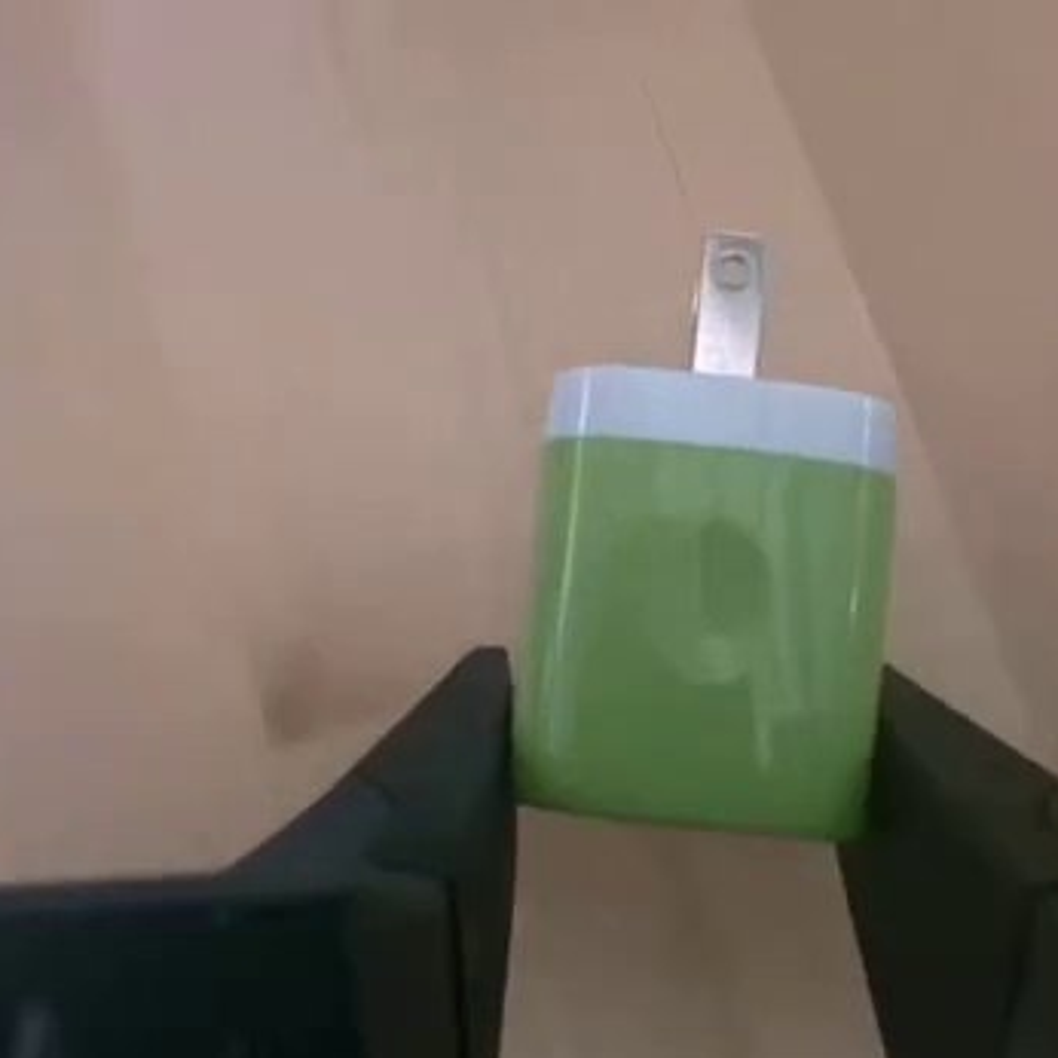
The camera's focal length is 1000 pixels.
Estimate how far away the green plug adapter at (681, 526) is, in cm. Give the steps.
Actual span ≈ 2.9 cm
Opposite edges: (540, 511), (890, 549)
Span in the image = √((890 − 540)² + (549 − 511)²) = 352 px
Distance = focal length × actual span ÷ span in the image = 1000 × 2.9 ÷ 352 = 8.2 cm
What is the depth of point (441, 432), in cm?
13.2
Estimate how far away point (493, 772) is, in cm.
7.9
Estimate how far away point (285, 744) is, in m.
0.126
